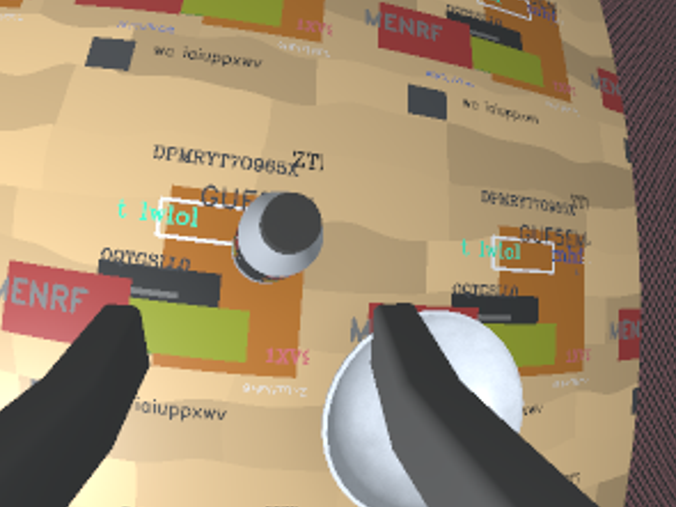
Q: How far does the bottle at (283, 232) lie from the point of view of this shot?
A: Looks like 9.3 inches.
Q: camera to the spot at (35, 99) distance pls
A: 12.1 inches.
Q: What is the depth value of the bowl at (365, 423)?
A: Approximately 13.5 inches.
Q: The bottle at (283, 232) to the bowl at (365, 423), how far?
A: Close to 7.0 inches.
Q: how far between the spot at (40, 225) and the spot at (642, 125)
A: About 69.5 inches apart.
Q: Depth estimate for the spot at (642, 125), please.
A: I'd estimate 56.4 inches.
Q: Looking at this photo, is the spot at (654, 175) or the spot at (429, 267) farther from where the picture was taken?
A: The spot at (654, 175) is the more distant one.
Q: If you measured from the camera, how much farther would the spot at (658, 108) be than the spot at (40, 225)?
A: Roughly 46.3 inches farther from the camera.
